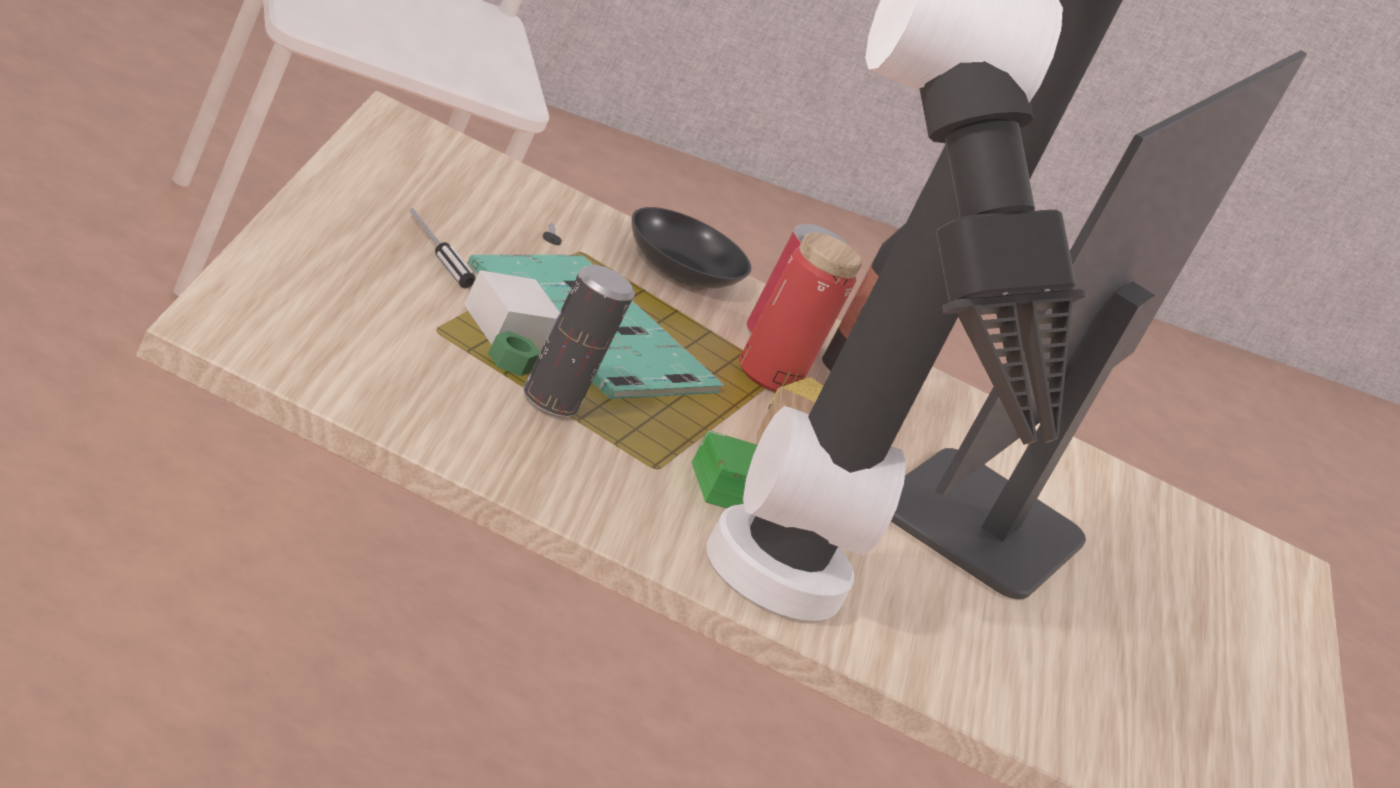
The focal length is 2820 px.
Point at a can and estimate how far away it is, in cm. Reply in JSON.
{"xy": [578, 341], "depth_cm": 247.6}
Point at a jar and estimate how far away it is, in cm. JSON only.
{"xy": [800, 312], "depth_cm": 272.2}
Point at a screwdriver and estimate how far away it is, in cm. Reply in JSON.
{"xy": [449, 257], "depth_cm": 267.4}
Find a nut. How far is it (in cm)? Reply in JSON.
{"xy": [514, 353], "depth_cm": 254.3}
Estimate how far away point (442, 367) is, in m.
2.504
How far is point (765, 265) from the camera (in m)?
5.344
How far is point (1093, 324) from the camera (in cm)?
258.2
